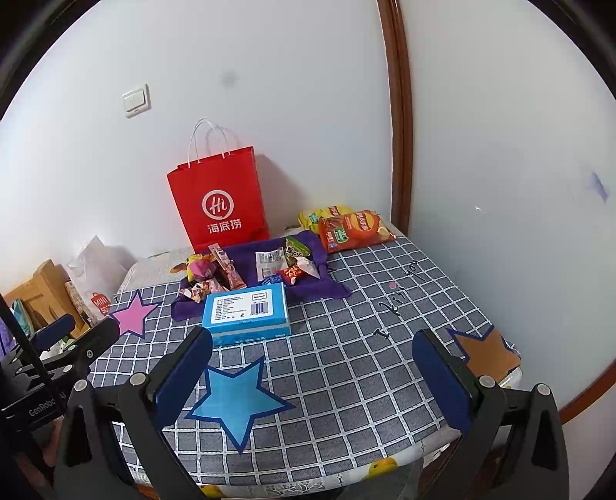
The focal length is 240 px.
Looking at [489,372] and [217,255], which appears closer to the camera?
[489,372]

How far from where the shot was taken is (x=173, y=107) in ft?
1.561

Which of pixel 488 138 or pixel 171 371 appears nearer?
pixel 171 371

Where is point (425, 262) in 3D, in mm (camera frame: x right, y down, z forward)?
(283, 2, 546)

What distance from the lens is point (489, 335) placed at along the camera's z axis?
13.42 inches

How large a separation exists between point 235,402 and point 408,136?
2.729 ft

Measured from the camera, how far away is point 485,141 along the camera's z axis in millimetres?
381

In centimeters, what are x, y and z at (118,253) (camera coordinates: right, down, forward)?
(-70.8, -3.1, 65.1)

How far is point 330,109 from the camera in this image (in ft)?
1.972

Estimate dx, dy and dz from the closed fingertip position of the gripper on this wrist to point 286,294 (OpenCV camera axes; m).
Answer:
(-0.052, 0.029, 0.341)

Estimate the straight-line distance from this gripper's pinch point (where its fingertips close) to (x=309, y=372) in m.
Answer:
0.259

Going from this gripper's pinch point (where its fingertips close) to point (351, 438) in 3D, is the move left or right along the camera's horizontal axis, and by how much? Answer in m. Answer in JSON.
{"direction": "right", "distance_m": 0.052}

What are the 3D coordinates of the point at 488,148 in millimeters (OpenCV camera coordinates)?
(398, -257, 379)

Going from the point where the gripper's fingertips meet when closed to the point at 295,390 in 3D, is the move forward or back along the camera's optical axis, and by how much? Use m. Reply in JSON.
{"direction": "forward", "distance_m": 0.194}

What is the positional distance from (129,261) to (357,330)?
2.663 feet

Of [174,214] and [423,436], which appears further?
[174,214]

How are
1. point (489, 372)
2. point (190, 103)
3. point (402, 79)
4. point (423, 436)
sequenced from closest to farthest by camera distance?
1. point (423, 436)
2. point (489, 372)
3. point (190, 103)
4. point (402, 79)

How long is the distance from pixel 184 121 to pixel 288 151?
1.077 ft

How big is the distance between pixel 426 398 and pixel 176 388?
0.344 metres

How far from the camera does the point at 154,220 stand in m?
0.643

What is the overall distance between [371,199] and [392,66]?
0.483 meters

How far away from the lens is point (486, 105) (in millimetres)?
330

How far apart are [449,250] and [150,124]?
3.156 feet

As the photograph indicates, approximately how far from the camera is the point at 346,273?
539 millimetres

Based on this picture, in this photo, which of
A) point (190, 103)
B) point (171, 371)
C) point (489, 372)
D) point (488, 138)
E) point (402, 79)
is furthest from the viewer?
point (402, 79)

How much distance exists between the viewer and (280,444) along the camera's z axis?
0.253 meters

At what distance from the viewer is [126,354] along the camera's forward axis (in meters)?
0.371
